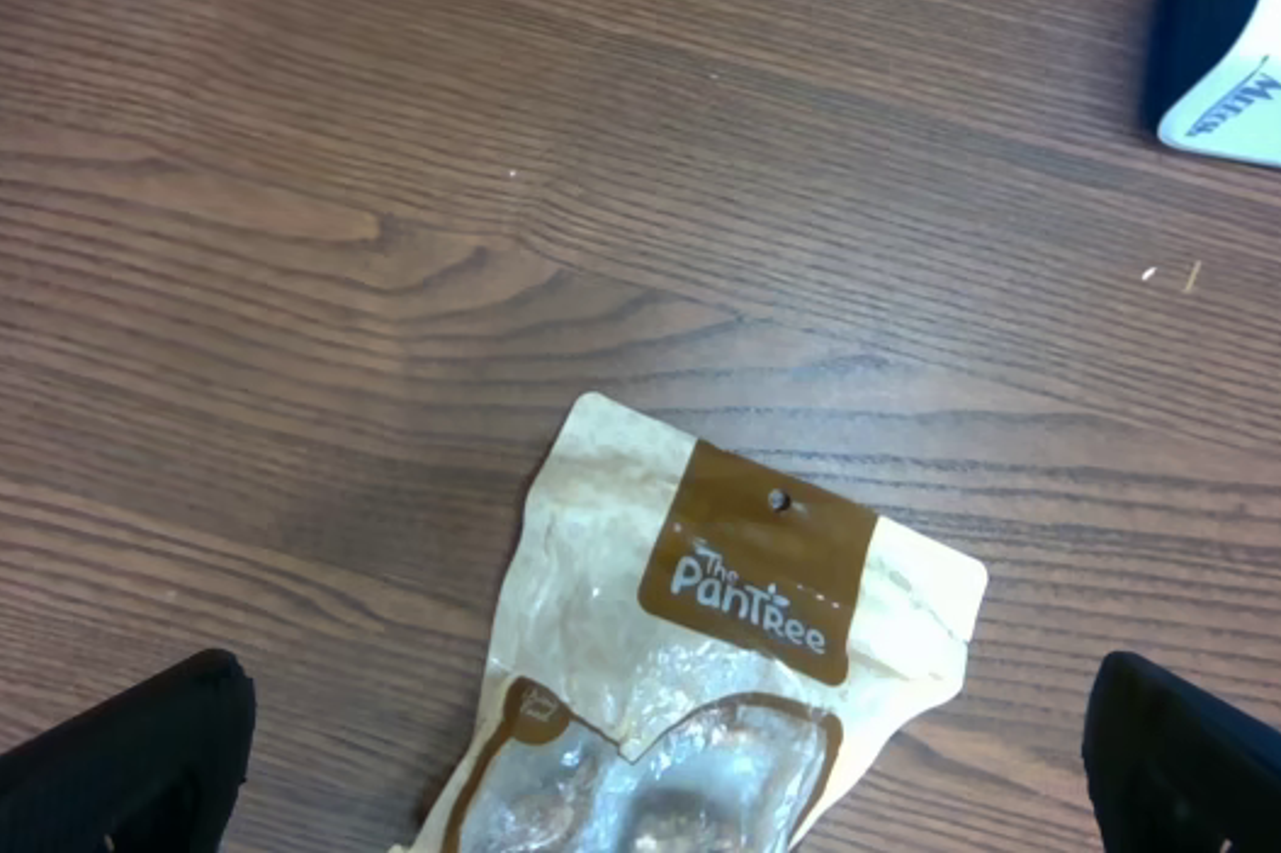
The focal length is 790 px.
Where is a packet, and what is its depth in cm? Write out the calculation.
Location: (735, 620)
Opposite edges: (494, 620), (879, 750)
Size in pixels = √((879 − 494)² + (750 − 620)²) = 406 px
True size ≈ 13.9 cm
Depth = focal length × true size ÷ size in pixels = 790 × 13.9 ÷ 406 = 27.0 cm
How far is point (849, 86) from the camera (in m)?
0.29
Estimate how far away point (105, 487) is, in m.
0.28
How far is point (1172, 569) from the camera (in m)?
0.28
